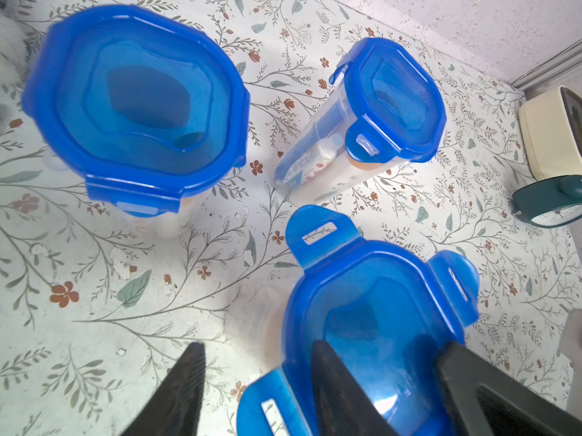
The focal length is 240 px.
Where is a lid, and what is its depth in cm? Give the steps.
Position in the image: (138, 138)
Endpoints: (60, 157), (217, 45)
Size in the image = √((217 - 60)² + (157 - 45)²) = 193 px
Actual size ≈ 8.7 cm
Depth = focal length · actual size / size in the image = 240 · 8.7 / 193 = 10.8 cm
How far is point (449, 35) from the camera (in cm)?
51.5
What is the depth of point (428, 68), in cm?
46.2
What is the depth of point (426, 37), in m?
0.510
